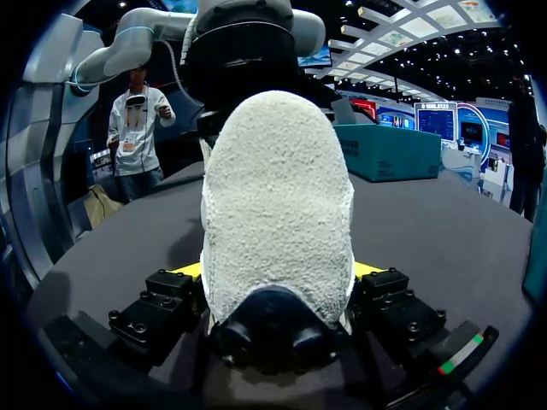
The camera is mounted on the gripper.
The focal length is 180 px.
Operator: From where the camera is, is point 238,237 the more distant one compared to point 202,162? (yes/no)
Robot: No.
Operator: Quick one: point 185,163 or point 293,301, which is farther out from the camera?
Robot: Point 185,163.
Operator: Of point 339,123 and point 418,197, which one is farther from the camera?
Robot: Point 339,123.
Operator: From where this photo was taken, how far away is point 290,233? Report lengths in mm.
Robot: 61 mm.
